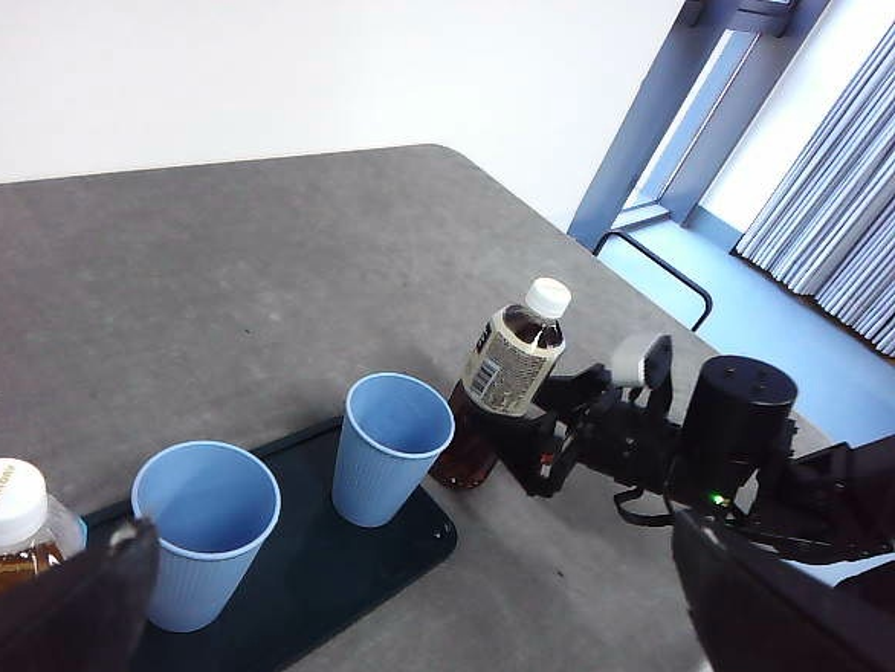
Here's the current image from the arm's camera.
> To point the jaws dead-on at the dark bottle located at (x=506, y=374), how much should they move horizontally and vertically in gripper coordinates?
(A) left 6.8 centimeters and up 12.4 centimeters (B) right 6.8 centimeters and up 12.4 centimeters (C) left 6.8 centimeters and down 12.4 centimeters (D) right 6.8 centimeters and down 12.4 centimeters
D
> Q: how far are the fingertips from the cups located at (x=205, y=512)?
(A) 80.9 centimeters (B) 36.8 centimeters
B
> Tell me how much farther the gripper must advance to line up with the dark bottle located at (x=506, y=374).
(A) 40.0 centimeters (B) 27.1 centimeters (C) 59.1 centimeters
A
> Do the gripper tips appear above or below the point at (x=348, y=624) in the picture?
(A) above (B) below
A
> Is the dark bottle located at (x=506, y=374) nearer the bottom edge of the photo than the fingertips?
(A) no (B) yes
A
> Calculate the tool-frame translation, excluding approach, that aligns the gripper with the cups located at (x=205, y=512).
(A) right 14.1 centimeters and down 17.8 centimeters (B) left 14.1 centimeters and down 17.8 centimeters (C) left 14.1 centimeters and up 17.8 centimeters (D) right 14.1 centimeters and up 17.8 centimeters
B
